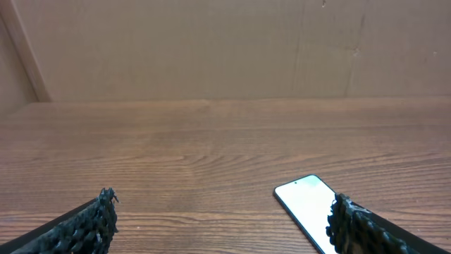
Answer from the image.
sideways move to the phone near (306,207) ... 4 inches to the right
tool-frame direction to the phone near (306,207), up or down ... down
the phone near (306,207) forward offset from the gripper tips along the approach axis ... 6 inches
